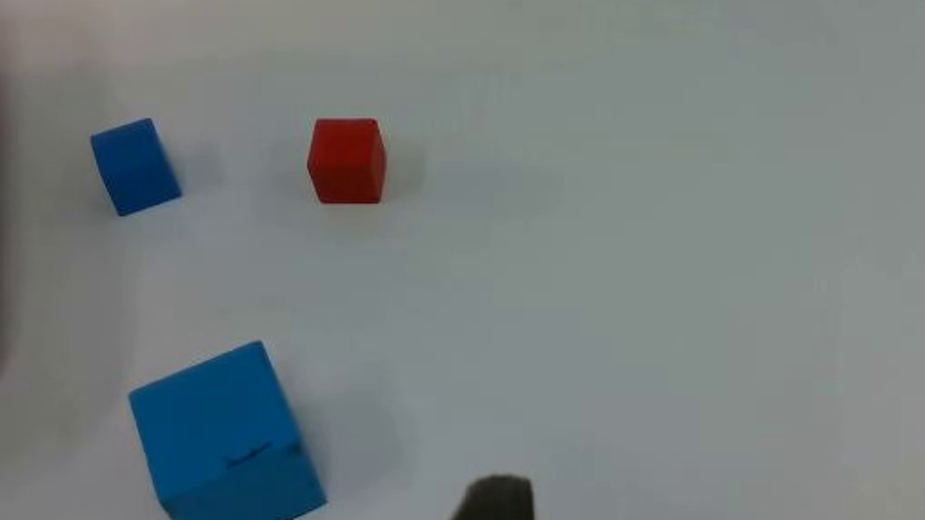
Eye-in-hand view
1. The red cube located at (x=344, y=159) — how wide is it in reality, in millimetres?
36 millimetres, roughly.
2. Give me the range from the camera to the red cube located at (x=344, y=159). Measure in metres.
Approximately 0.50 metres.
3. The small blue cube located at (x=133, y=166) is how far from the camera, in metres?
Roughly 0.51 metres from the viewpoint.
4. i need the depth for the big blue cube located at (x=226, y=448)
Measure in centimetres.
Estimated at 38 centimetres.
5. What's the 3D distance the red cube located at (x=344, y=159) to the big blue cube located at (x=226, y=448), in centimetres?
That's roughly 16 centimetres.
